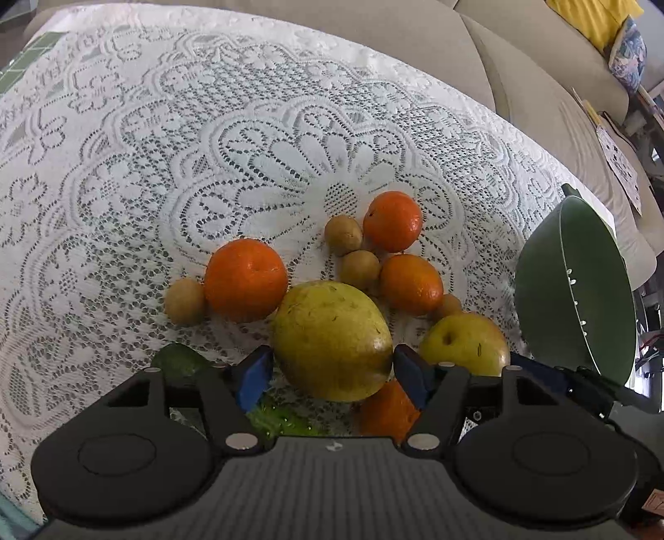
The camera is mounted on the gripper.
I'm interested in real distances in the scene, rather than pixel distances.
Measured point to point, the spot at pixel (x=118, y=106) and the spot at pixel (x=291, y=489) are 30.8 centimetres apart.
The spot at pixel (x=344, y=62) is more remote from the camera than the spot at pixel (x=278, y=335) by 16.8 centimetres.
The spot at pixel (x=118, y=106) appears at a camera distance of 19.8 centimetres.
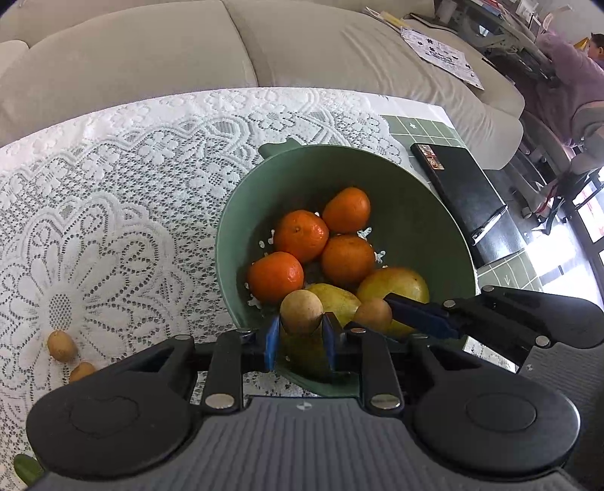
Measured point to point, the spot at pixel (x=124, y=352) and the spot at pixel (x=113, y=70) are 47.4 centimetres apart.
The spot at pixel (x=480, y=130) appears at a camera distance of 68.9 centimetres.
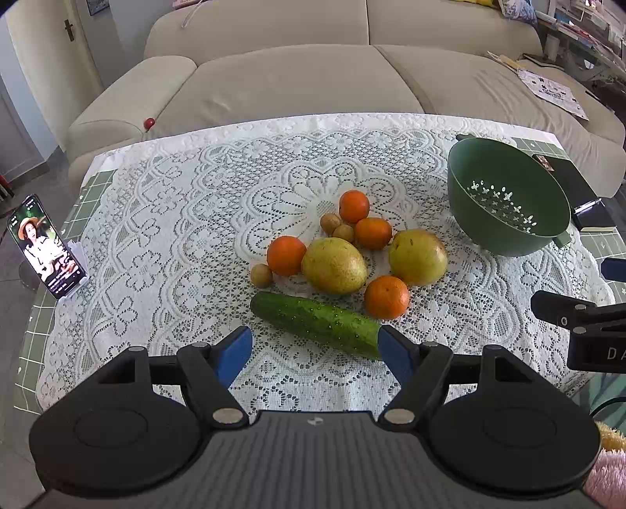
Measured point to point, the spot at pixel (x=451, y=370) and the spot at pixel (x=366, y=61) are 97.6 centimetres apart.
The spot at pixel (x=331, y=136) appears at a camera distance of 50.9 centimetres.
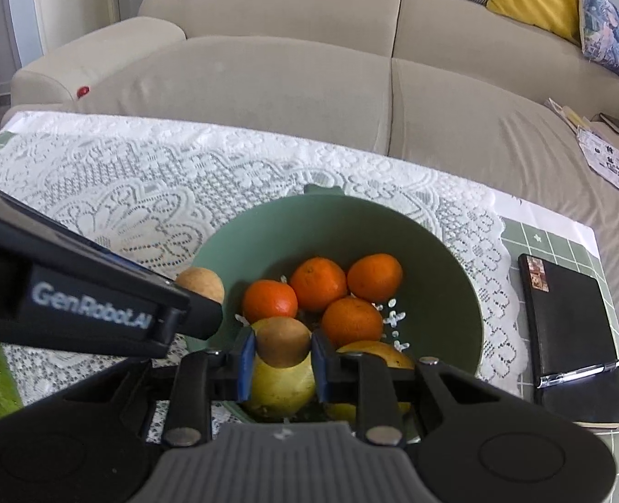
Measured point to point, the spot at pixel (x=399, y=328) and the spot at pixel (x=385, y=254) are 6.6 centimetres apart.
The spot at pixel (x=24, y=111) appears at a camera distance of 56.0 centimetres.
